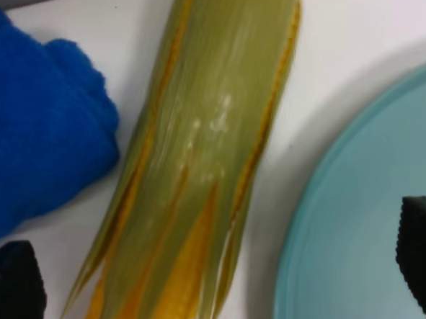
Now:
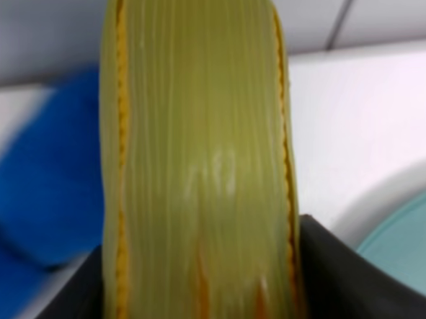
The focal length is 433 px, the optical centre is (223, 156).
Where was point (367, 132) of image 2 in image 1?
[313, 36]
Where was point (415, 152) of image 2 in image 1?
[369, 50]
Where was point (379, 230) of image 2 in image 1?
[341, 146]
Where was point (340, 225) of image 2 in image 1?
[297, 149]
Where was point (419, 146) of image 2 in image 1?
[373, 43]
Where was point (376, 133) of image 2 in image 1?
[323, 36]
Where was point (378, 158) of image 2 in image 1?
[329, 65]
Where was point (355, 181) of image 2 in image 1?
[306, 95]
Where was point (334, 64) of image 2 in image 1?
out of view
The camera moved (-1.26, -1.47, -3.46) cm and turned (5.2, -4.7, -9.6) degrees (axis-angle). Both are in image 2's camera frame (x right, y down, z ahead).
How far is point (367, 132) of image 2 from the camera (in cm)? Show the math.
Match in image 1: (313, 36)
Lens distortion: small
With the camera's turn undone = (313, 36) rotated by (-5.2, 4.7, 9.6) degrees = (364, 95)
Disparity in y = 95 - 132 = -37 px
Pixels from centre = 95 - 156 = -61 px
Depth = (focal length × move down - pixels from centre × move ahead) / disparity = (433 × (-1.47) - (-61) × (-3.46)) / (-37) = (-636.51 - 211.06) / (-37) = -847.57 / (-37) = 22.9 cm
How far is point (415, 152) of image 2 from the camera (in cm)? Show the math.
Match in image 1: (369, 50)
Lens distortion: small
With the camera's turn undone = (369, 50) rotated by (-5.2, 4.7, 9.6) degrees = (420, 117)
Disparity in y = 117 - 152 = -35 px
Pixels from centre = 117 - 156 = -39 px
Depth = (focal length × move down - pixels from centre × move ahead) / disparity = (433 × (-1.47) - (-39) × (-3.46)) / (-35) = (-636.51 - 134.94) / (-35) = -771.45 / (-35) = 22.0 cm
